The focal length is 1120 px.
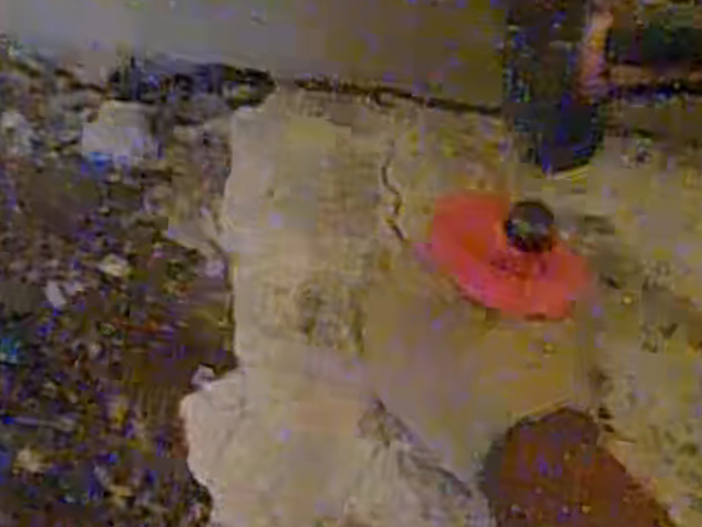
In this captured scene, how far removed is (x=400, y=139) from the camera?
71.5 cm

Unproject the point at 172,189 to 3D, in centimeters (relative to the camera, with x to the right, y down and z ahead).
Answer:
(-11.5, -4.7, 71.6)

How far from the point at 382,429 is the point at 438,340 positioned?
6.7 centimetres

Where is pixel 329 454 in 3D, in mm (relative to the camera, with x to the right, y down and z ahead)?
(-11, 101, 589)

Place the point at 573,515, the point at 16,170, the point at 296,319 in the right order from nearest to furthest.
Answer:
the point at 573,515, the point at 296,319, the point at 16,170

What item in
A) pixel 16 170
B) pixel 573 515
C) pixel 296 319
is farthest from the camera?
pixel 16 170

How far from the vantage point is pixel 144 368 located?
64.1 cm

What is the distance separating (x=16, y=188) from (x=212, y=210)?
5.08 inches

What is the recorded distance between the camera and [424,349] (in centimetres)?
63.4

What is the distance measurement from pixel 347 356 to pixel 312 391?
0.030 metres

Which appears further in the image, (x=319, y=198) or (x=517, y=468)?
(x=319, y=198)

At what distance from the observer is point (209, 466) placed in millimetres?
584

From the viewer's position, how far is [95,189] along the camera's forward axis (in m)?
0.715

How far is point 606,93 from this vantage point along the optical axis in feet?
2.260

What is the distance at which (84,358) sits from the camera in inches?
25.52

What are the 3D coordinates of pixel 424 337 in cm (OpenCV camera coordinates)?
(4.2, 4.2, 63.9)

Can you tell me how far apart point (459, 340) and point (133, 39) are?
1.004ft

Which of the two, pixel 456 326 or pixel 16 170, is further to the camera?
pixel 16 170

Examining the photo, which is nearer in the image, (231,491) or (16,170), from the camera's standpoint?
(231,491)

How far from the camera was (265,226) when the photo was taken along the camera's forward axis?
677 mm

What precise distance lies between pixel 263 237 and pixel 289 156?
0.065m

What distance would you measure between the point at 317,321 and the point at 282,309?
2.1 centimetres

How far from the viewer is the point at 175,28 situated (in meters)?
0.746
